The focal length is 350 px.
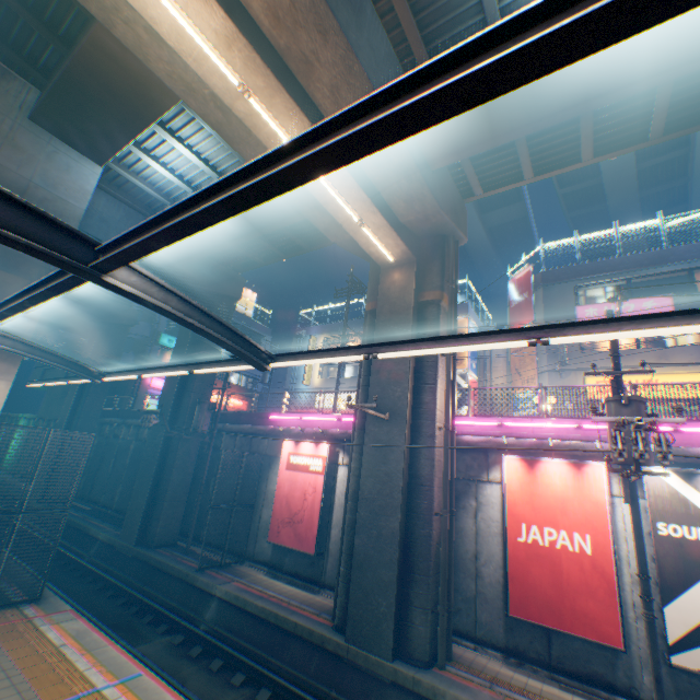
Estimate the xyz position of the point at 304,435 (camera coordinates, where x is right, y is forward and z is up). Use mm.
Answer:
(-2158, 16641, -4082)

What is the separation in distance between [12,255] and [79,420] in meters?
20.7

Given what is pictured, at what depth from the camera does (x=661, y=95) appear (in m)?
9.52

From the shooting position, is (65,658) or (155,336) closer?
(65,658)

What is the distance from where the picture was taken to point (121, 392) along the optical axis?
33156 mm

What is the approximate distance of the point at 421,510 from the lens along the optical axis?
10547 mm

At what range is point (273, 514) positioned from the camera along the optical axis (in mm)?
15547

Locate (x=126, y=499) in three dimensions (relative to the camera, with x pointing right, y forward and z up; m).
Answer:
(-15.01, 23.48, -10.02)

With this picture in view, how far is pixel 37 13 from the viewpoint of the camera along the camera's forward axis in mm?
9547

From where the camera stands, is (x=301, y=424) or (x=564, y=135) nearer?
(x=564, y=135)

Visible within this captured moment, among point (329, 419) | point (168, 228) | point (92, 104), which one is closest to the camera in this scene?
point (168, 228)

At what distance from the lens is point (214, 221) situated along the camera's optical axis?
316cm

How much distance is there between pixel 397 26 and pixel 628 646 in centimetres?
1687

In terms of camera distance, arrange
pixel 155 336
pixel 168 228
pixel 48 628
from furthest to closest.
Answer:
pixel 155 336, pixel 48 628, pixel 168 228

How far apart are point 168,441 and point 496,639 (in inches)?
661

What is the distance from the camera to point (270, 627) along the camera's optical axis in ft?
37.9

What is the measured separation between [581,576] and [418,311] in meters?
9.05

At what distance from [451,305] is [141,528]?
1805cm

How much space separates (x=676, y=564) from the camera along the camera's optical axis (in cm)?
848

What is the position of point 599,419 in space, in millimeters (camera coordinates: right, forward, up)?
(4878, 6832, -1356)

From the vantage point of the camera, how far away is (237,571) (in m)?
15.0

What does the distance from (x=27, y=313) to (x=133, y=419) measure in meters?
17.8
